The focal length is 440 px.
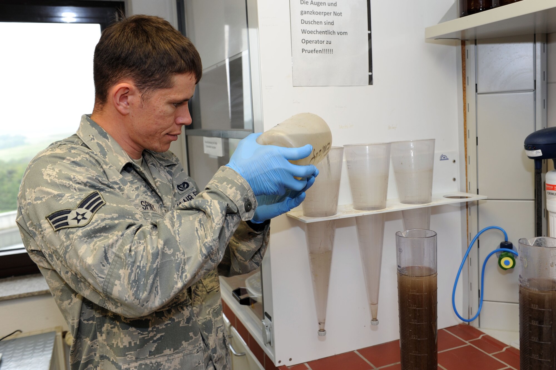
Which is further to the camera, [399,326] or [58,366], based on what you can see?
[58,366]

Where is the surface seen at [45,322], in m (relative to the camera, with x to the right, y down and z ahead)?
(-1.14, 0.67, 2.17)

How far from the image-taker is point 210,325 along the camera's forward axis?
1.11 meters

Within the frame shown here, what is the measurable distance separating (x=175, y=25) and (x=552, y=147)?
1790 millimetres

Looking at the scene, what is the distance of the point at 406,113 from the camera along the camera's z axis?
1.41 metres

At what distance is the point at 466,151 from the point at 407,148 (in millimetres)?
285

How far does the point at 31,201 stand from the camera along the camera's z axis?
846 mm

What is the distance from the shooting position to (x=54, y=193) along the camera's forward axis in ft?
2.70

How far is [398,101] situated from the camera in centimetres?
140

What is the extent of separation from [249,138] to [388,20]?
0.67m

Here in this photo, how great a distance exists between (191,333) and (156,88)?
567 mm

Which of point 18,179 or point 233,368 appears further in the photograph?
point 18,179

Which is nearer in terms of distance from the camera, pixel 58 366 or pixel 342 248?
pixel 342 248

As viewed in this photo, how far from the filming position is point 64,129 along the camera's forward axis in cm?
240

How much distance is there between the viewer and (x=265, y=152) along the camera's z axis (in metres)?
0.91

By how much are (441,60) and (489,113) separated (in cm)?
23

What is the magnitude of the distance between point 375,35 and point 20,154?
6.42 ft

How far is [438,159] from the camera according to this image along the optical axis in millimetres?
1453

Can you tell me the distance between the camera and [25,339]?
2.06 m

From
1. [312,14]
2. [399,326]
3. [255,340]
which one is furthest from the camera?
[255,340]

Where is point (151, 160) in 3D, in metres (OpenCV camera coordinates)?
(-0.34, -0.07, 1.17)

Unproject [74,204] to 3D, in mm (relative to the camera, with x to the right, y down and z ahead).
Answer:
(-370, 35, 804)

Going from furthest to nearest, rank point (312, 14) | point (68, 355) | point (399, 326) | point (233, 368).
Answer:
1. point (68, 355)
2. point (233, 368)
3. point (312, 14)
4. point (399, 326)
